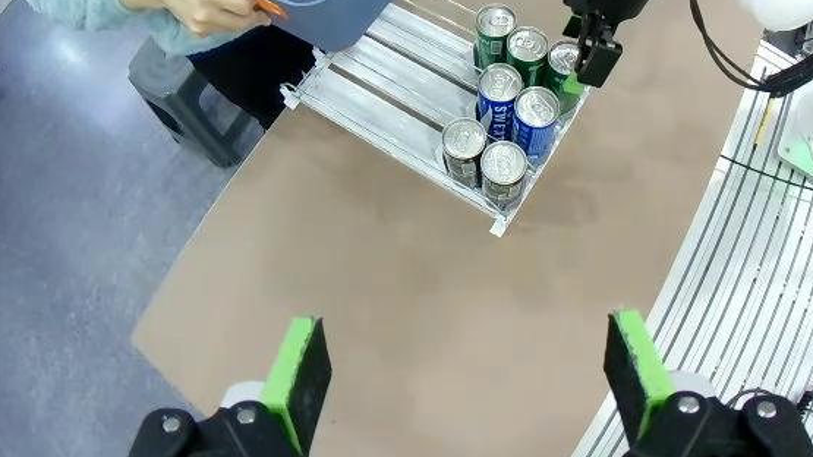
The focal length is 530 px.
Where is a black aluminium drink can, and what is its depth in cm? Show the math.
Pixel: (463, 134)
Endpoints: (443, 148), (480, 154)
Span in pixels = √((480 − 443)² + (154 − 148)²) = 37 px
Actual span ≈ 4.3 cm
Depth = focal length × actual span / span in pixels = 530 × 4.3 / 37 = 61.6 cm
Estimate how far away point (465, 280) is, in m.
0.666
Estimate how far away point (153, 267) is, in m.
1.576
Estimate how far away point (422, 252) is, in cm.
68.1
